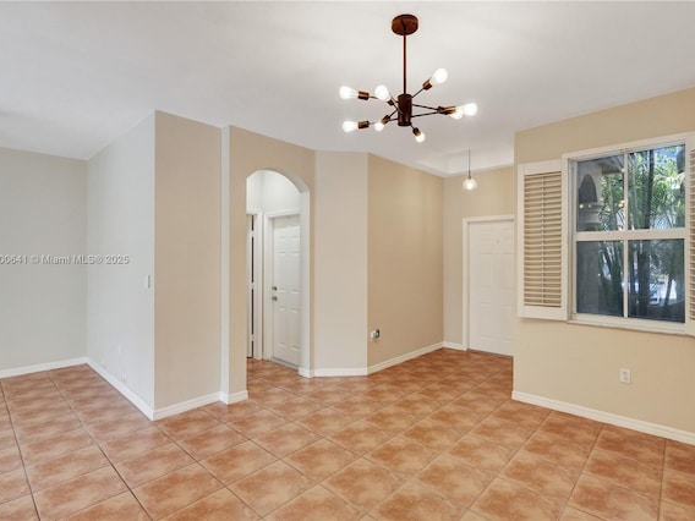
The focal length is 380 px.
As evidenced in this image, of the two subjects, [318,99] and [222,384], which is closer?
[318,99]

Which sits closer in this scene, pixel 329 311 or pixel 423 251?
pixel 329 311

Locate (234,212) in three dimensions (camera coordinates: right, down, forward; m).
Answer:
(-1.12, -0.48, 3.82)

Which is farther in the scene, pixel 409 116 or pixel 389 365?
pixel 389 365

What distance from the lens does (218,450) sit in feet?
9.44

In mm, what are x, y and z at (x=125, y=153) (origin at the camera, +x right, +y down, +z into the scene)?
(-2310, -1118, 4063)

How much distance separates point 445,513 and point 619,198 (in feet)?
9.61

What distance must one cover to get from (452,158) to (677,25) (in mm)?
3539

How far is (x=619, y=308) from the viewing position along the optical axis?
3.24 m

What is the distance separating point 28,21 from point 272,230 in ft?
11.2

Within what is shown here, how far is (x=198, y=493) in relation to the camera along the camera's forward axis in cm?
237

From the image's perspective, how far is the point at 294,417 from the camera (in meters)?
3.44

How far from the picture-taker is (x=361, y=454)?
110 inches

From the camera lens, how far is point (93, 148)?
4751 mm

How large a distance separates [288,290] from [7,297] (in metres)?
3.34

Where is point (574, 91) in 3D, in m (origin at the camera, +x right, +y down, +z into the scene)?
(1.80, -1.34, 2.92)

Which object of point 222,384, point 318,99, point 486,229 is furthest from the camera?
point 486,229

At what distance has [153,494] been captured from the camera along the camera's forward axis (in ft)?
7.78

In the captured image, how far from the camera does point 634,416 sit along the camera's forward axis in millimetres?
3059

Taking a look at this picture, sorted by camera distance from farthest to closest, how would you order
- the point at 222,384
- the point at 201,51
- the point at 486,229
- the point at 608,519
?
the point at 486,229
the point at 222,384
the point at 201,51
the point at 608,519

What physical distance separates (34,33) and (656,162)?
4514mm

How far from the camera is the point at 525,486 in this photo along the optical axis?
7.75ft

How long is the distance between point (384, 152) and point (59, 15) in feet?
10.6
